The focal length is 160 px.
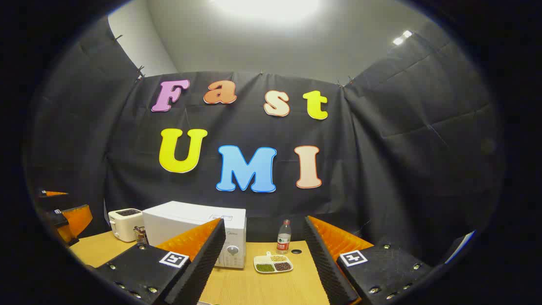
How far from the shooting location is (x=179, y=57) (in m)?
1.875

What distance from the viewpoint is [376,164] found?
0.825 m

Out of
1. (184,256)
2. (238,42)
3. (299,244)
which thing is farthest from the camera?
(238,42)

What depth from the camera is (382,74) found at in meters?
0.720

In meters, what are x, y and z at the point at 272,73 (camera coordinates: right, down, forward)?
(0.017, -0.743, 1.158)

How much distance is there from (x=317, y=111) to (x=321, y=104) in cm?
9.6

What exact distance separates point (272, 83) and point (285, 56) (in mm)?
1416

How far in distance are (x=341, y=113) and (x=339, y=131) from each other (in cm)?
18.5

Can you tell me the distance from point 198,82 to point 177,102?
244 millimetres

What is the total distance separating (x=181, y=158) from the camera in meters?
0.853

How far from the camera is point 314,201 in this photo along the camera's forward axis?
0.903 m

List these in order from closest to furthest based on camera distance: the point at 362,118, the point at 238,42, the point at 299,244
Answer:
1. the point at 299,244
2. the point at 362,118
3. the point at 238,42

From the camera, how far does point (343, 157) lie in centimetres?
99.7

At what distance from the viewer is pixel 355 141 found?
100.5 centimetres

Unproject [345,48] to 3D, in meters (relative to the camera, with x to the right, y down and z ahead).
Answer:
(1.104, -1.711, 1.614)

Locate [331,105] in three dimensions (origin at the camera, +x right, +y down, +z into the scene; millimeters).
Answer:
(487, -420, 1137)

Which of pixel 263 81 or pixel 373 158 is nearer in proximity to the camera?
pixel 373 158

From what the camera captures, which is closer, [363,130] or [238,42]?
[363,130]

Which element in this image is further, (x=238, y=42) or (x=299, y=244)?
(x=238, y=42)

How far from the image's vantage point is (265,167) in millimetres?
928

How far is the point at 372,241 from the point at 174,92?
1782 mm

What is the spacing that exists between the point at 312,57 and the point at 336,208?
2.343 m

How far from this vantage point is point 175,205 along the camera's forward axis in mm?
658
